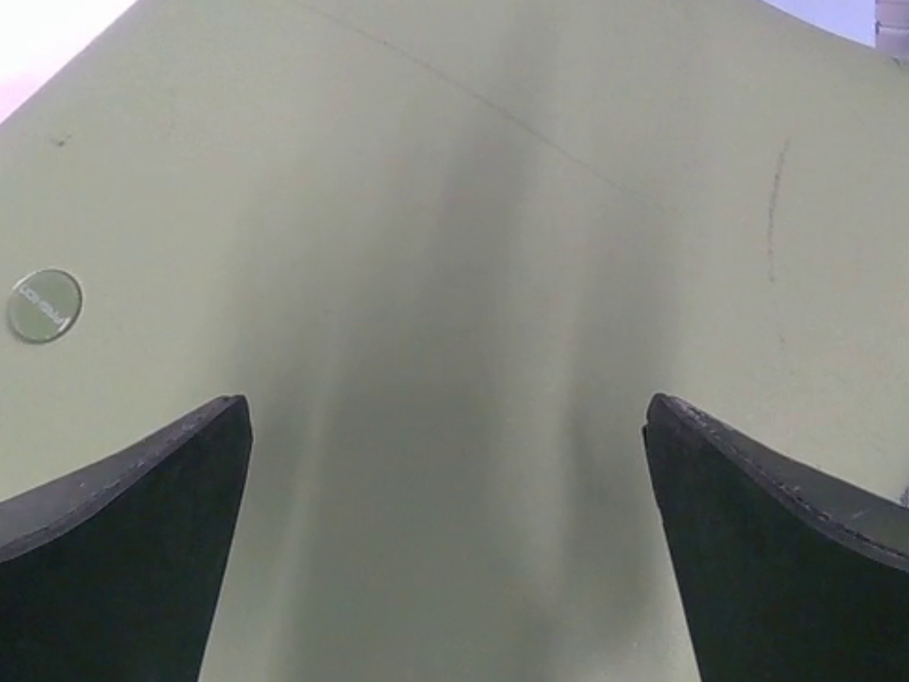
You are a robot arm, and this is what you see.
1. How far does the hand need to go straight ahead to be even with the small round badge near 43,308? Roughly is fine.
around 8 centimeters
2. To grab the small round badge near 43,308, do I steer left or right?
left
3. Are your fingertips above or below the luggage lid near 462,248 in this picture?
below
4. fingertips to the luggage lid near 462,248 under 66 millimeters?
no
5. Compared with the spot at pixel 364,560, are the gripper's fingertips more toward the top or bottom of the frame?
top
